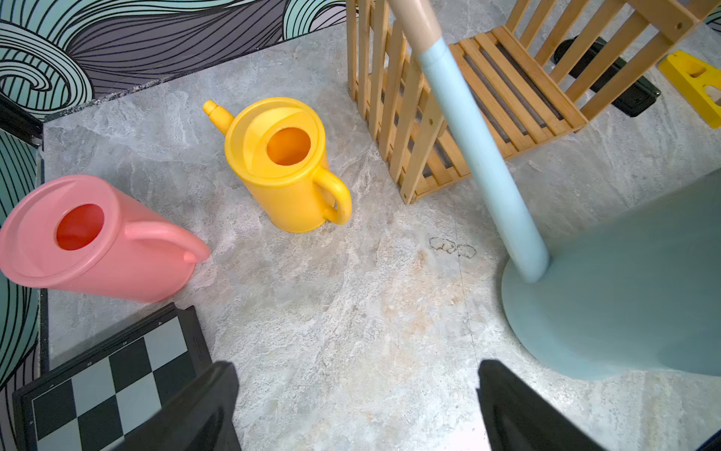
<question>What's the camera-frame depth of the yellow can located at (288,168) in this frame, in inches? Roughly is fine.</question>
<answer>9</answer>
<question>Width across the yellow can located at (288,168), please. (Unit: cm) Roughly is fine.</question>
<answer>8</answer>
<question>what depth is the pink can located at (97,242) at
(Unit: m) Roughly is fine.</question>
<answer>0.20</answer>
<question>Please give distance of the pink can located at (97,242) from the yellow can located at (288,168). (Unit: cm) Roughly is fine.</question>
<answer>16</answer>
